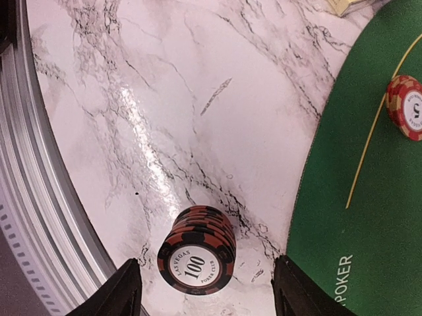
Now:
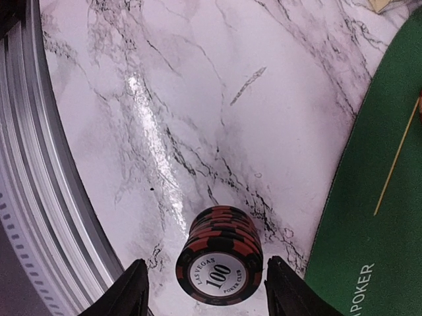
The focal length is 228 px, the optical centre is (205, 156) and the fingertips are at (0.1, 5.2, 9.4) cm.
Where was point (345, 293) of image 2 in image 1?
[326, 284]
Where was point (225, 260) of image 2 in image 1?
[199, 252]
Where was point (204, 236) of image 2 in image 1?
[180, 231]
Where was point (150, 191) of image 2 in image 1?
[135, 195]
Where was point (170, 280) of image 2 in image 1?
[158, 277]
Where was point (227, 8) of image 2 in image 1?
[195, 27]
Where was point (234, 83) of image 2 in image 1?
[203, 95]
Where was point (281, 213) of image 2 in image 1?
[254, 210]
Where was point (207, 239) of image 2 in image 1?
[182, 234]
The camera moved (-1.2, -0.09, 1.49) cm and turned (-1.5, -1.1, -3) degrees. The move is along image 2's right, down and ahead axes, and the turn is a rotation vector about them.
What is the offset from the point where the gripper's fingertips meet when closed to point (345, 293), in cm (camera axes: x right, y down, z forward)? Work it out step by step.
Same point in image 1: (326, 284)
Lens distortion: too large to triangulate
Depth ≈ 12.1 cm
Right of the camera ≈ 10.0 cm
Down from the camera ≈ 9.8 cm
From the fingertips = (right, down, depth) − fingertips = (10.0, 9.8, 12.1) − (0.1, 5.2, 9.4) = (9.9, 4.6, 2.7) cm
Would the fingertips close on that exact spot? no
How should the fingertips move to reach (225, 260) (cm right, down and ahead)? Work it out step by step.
Same point in image 1: (199, 252)
Lens distortion: too large to triangulate
Depth ≈ 9.1 cm
Right of the camera ≈ 0.9 cm
Down from the camera ≈ 4.5 cm
From the fingertips = (right, down, depth) − fingertips = (0.9, 4.5, 9.1) − (0.1, 5.2, 9.4) = (0.8, -0.7, -0.3) cm
Would the fingertips close on that exact spot? yes
